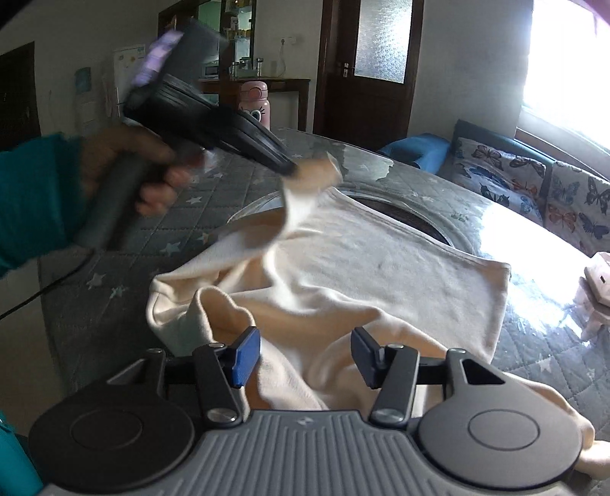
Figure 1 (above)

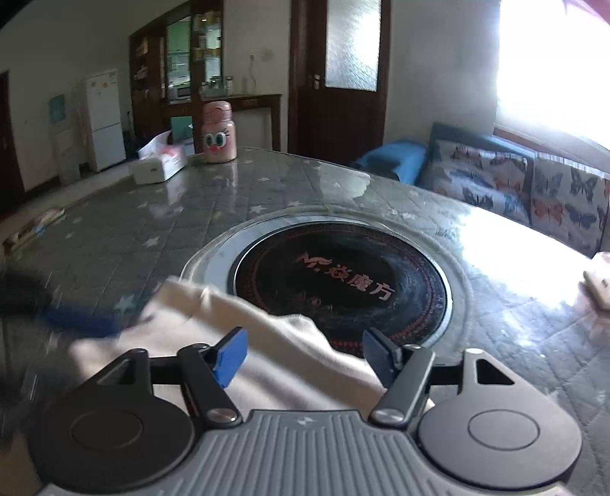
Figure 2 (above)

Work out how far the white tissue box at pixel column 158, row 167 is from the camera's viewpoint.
511 mm

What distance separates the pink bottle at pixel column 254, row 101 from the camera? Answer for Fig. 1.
610 mm

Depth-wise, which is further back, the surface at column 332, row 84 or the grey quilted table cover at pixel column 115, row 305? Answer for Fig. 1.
the surface at column 332, row 84

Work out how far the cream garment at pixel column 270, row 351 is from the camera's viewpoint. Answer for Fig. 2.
192 mm

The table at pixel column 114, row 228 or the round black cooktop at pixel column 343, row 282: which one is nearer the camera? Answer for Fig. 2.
the round black cooktop

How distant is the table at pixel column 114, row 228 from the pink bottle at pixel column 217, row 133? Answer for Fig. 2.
344 mm

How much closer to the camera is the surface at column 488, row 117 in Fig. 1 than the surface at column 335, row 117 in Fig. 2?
746 mm

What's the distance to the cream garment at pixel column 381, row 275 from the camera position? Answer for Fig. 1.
280 mm

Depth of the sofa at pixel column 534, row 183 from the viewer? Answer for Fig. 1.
1214 mm

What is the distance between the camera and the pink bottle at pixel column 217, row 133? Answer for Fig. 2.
589 mm

